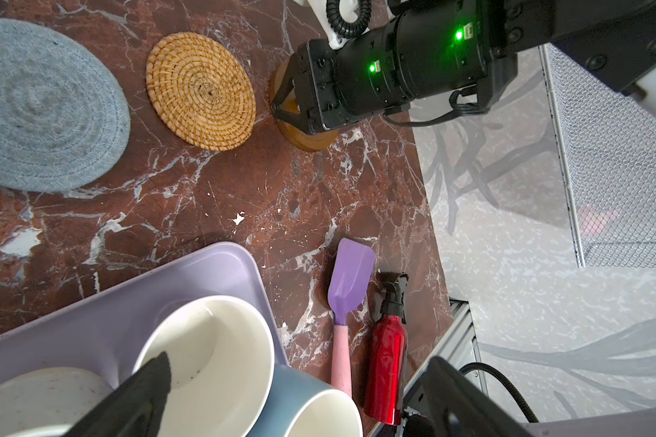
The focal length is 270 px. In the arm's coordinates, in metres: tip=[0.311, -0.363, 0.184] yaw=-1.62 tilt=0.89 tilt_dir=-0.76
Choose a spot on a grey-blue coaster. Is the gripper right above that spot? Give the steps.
Grey-blue coaster: at (23, 102)
Going straight down, the gripper lands at: (163, 312)
Gap right in the image ≈ -0.099 m
Gap up in the image ≈ 0.137 m
Image right, in the arm's axes = (cos(yaw), sin(yaw)) = (cos(-1.62), sin(-1.62)) = (-0.049, -0.999)
Image up, in the arm's axes = (-sin(yaw), cos(yaw)) = (0.999, -0.049)
Move = gap right × image right + gap up × image up = -0.099 × (-0.049, -0.999) + 0.137 × (0.999, -0.049) = (0.142, 0.092) m
Goal = tip + move = (0.311, -0.363) + (0.142, 0.092) = (0.453, -0.271) m
Length of the move = √(0.142² + 0.092²) = 0.169 m
Lined up (within 0.02 m)? 0.169 ≥ 0.02, so no
